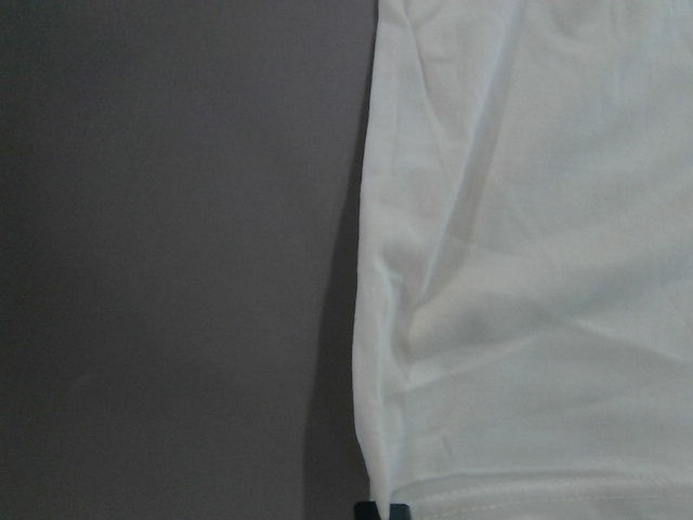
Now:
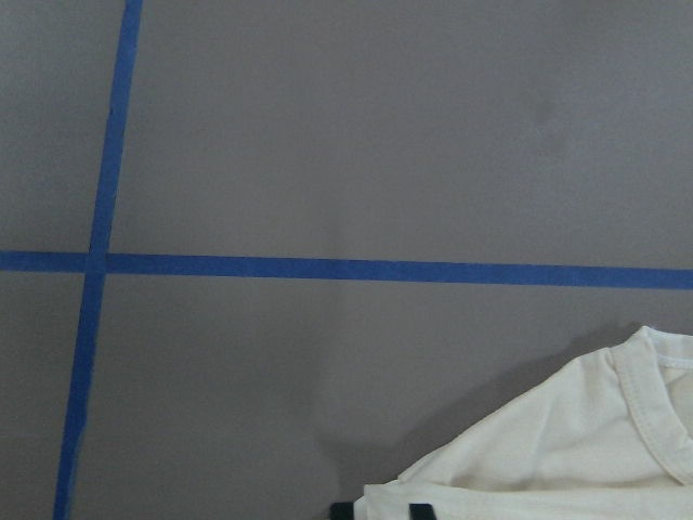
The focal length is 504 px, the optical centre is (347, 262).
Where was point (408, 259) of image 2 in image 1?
out of view
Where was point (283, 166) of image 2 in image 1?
out of view
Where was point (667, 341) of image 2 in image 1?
out of view
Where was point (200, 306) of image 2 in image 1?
out of view
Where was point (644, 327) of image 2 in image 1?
out of view
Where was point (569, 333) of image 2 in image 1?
out of view
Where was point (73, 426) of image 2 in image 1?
out of view
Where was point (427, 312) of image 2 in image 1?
out of view
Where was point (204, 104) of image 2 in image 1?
out of view
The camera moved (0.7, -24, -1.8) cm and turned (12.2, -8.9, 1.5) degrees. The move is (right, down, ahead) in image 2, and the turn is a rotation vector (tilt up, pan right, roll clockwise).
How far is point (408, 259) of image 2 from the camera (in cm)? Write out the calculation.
Match in image 1: out of view, so can't triangulate
Estimated depth ≈ 24.7 cm
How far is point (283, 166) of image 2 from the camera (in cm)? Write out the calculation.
Match in image 1: out of view, so can't triangulate
Estimated depth ≈ 25.7 cm
